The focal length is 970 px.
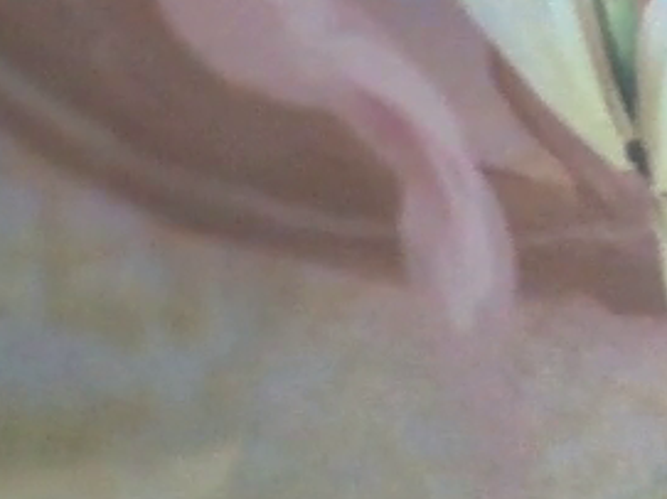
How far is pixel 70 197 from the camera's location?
0.040m

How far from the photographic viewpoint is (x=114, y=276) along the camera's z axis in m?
0.041

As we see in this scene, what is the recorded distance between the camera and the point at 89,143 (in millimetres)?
41

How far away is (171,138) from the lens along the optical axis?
43 mm

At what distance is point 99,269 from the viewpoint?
0.040 meters

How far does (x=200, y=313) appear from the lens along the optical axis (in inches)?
1.70

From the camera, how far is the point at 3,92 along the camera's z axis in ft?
0.126

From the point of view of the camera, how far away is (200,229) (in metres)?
0.044
